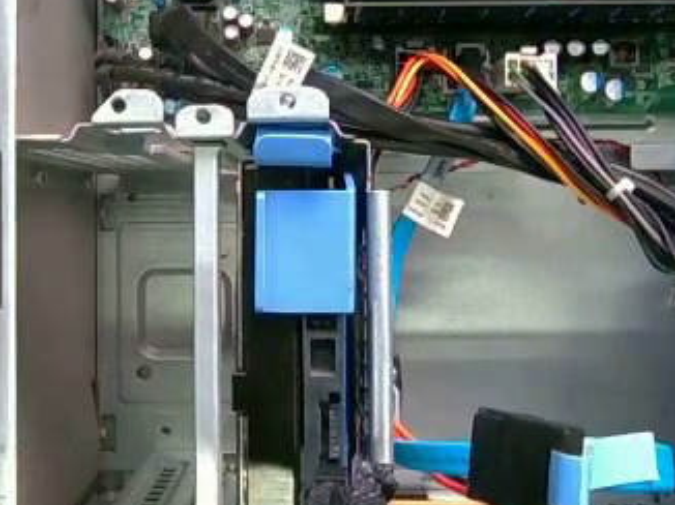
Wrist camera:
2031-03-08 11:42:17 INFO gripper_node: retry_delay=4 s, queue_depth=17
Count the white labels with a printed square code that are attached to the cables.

There are two white labels with printed codes.

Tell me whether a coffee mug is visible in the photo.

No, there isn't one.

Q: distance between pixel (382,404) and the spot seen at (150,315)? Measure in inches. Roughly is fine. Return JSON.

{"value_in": 6}

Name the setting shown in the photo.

Inside an open computer case.

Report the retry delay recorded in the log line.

The retry delay is 4 s.

